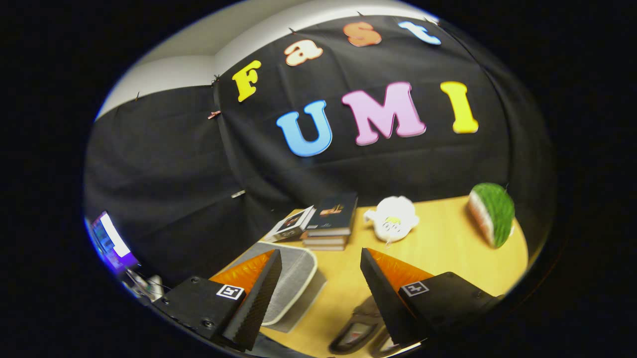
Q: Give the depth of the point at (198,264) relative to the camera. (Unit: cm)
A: Approximately 65.9 cm.
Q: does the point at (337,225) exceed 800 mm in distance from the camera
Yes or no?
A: no
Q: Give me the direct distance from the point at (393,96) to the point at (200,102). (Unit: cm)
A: About 137.2 cm, straight-line.
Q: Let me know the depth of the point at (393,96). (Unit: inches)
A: I'd say 24.0 in.
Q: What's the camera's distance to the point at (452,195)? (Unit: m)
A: That's 0.667 m.
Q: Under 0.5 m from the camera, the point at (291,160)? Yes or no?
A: no
